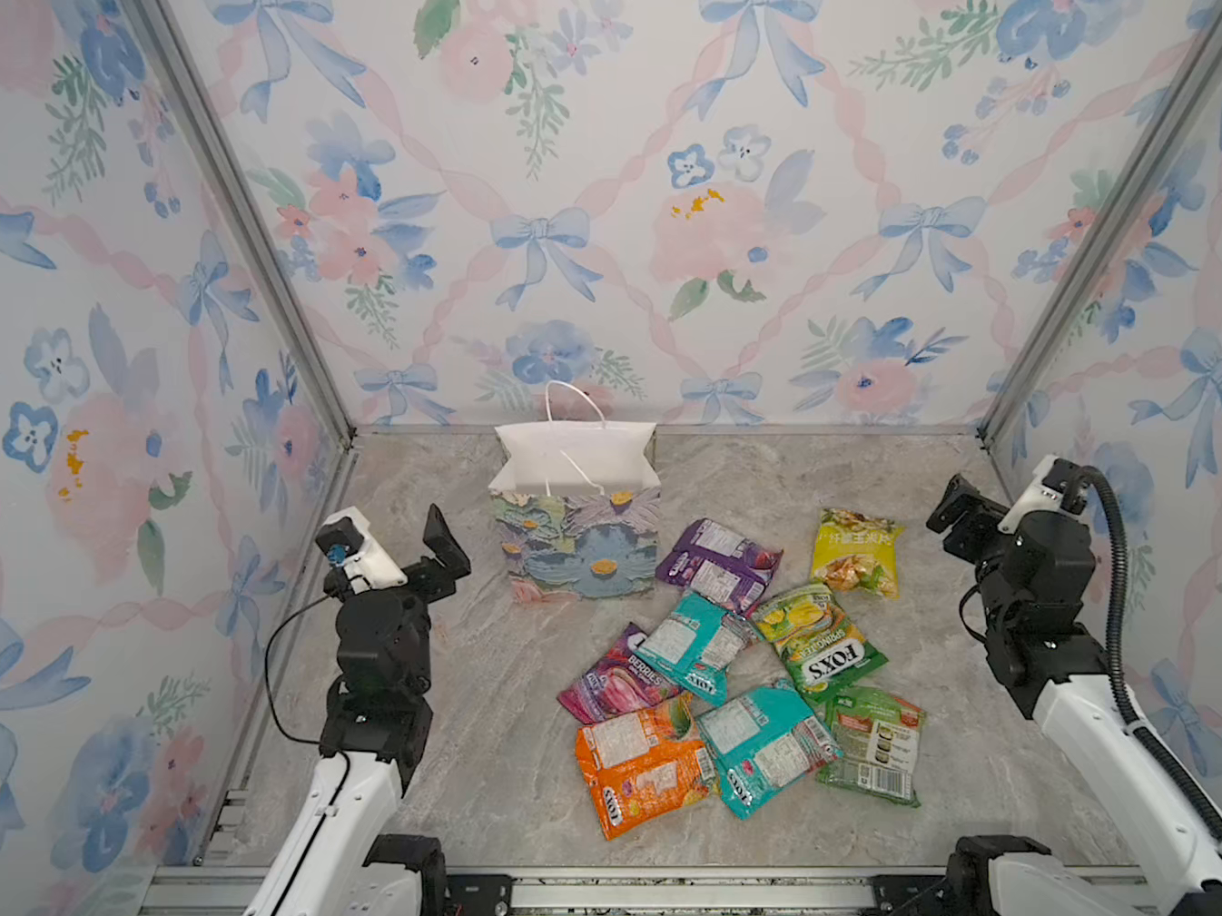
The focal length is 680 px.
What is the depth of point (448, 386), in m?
1.201
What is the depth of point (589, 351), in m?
1.146
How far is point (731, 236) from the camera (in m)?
0.995
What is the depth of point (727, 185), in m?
0.935
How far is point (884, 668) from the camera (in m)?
0.937
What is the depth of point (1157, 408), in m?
0.884
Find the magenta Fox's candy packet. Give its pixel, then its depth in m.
(621, 681), 0.896 m
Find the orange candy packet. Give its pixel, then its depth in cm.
(637, 767), 82.5 cm
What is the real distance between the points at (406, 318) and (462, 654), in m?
0.543
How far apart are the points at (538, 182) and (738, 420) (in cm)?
55.0
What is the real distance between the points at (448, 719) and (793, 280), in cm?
81.2
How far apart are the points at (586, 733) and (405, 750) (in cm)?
31.5
